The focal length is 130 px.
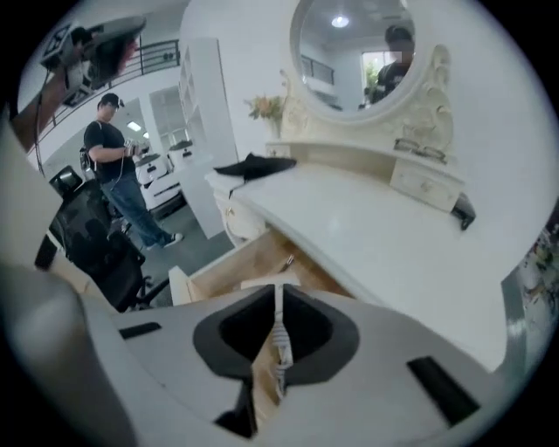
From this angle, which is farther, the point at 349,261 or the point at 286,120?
the point at 286,120

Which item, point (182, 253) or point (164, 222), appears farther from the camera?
point (164, 222)

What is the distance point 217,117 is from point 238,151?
36.3 cm

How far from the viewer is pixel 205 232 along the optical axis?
1303 millimetres

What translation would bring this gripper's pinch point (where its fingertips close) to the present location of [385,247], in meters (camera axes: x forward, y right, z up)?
(0.052, 0.159, 0.016)

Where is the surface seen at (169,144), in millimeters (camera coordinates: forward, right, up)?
(2759, -3136, 2189)

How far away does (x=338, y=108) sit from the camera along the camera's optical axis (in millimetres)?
368

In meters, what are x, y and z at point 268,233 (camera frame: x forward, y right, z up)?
(0.307, -0.026, -0.028)

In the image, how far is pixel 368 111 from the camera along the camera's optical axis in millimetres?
298

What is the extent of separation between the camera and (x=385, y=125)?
28.1cm

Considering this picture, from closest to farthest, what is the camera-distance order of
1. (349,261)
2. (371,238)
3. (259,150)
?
(349,261)
(371,238)
(259,150)

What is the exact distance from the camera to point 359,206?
0.780 ft

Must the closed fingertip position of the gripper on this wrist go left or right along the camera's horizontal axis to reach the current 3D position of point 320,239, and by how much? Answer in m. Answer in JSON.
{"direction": "right", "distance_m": 0.065}

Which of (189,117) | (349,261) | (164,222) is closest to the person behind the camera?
(349,261)

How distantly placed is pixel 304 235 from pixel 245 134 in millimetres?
1051

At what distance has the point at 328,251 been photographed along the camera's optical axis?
0.169 m

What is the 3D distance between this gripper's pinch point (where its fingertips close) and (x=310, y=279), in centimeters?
22.0

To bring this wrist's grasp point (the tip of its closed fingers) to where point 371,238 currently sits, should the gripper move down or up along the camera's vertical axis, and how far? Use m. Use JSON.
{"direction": "up", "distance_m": 0.027}

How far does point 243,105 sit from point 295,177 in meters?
0.851

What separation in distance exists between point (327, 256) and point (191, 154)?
2584 millimetres

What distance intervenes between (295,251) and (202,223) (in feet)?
3.988

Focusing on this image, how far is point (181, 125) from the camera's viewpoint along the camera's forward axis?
2.760 meters

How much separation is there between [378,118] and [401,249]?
398mm

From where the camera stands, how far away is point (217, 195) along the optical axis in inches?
18.06

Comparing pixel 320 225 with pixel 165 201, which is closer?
pixel 320 225

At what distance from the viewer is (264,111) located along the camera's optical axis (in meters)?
0.534

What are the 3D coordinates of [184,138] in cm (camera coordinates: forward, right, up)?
(299.9, -279.3, 245.3)
